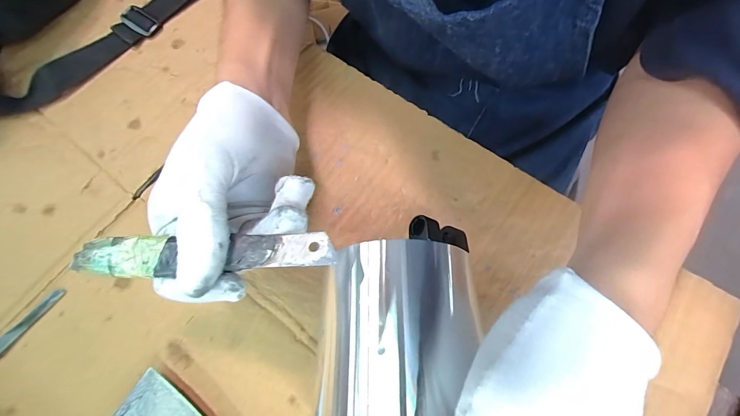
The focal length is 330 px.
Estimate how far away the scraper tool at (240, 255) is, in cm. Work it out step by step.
Opposite edges: (71, 260), (336, 253)
True span parallel to the image plane ≈ 13.3 cm
Span in pixels = sqrt((336 - 71)^2 + (260 - 253)^2) = 265 px
Depth = focal length * true span / span in pixels = 330 * 13.3 / 265 = 16.6 cm
